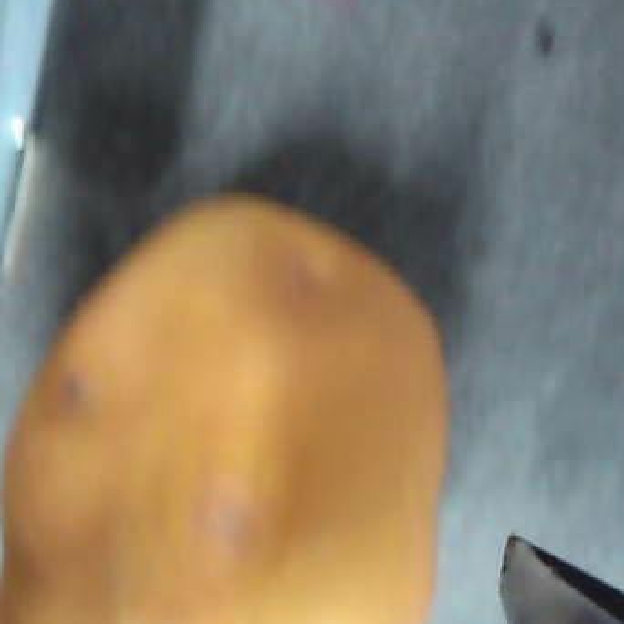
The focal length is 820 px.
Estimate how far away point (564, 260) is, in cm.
14.2
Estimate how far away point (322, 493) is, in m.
0.101
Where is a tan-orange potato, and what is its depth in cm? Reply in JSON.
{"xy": [223, 478], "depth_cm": 10.0}
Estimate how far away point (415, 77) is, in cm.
13.7
